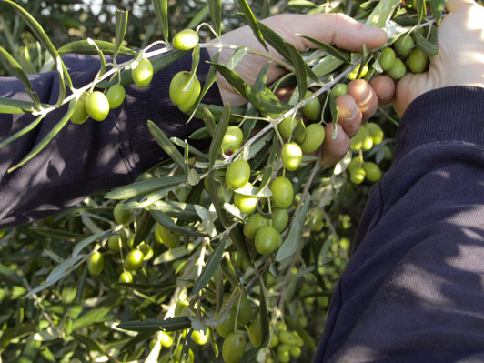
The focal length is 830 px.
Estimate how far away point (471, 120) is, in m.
0.631
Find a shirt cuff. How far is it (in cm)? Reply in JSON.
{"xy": [457, 120], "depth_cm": 63.2}
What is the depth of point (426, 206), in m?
0.563
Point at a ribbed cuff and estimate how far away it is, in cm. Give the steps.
Location: (161, 113)
Endpoints: (126, 159), (206, 51)
Apparent size = sqrt((206 - 126)**2 + (159 - 51)**2) = 134 px
True size ~ 11.5 cm
Depth = focal length * true size / apparent size = 830 * 11.5 / 134 = 71.2 cm
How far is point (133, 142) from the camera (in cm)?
71.6
